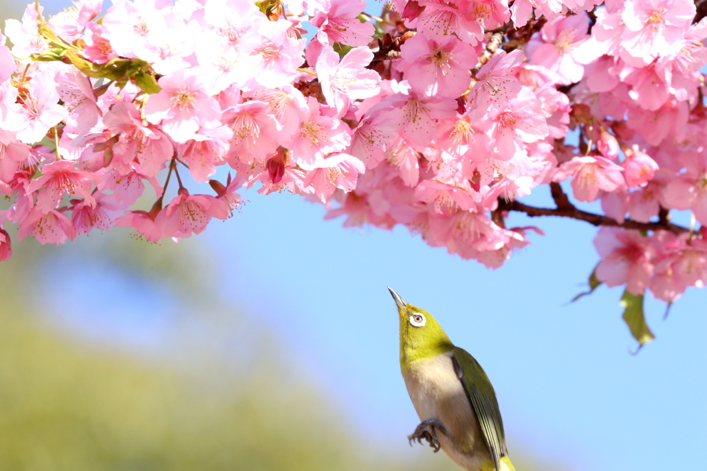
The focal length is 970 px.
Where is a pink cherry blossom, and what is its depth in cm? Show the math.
Location: (181, 104)
Edge pixels: (161, 128), (203, 80)
Size in the image = sqrt((203 - 161)^2 + (128 - 80)^2) = 64 px
Physical size: about 2.8 cm
Depth = focal length * physical size / size in the image = 970 * 2.8 / 64 = 42.4 cm
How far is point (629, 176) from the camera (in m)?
0.612
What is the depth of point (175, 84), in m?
0.423
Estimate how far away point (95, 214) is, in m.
0.519
